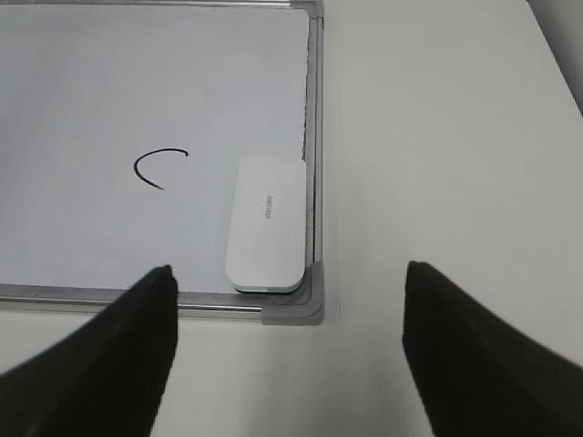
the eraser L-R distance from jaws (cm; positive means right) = -1.5
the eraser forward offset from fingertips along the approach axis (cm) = 24.1
